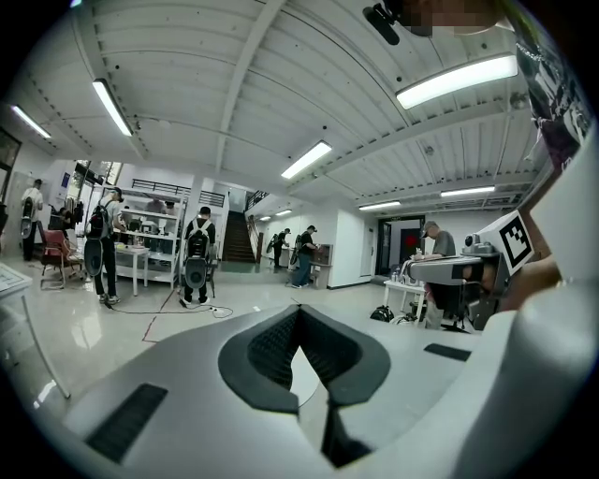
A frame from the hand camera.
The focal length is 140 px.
which nearer point x=385, y=159 or point x=331, y=192 ... point x=385, y=159
which nearer point x=401, y=294 or point x=241, y=239 ... point x=401, y=294
which nearer point x=292, y=174 or point x=234, y=256 ... point x=292, y=174
point x=198, y=153 depth (from camera) ... 2.5 m
Distance (point x=331, y=192, point x=401, y=294) ... 3.7 m
measured distance point x=234, y=256 to point x=385, y=159 ... 5.5 m
point x=198, y=153–point x=241, y=239 distance ... 3.5 m
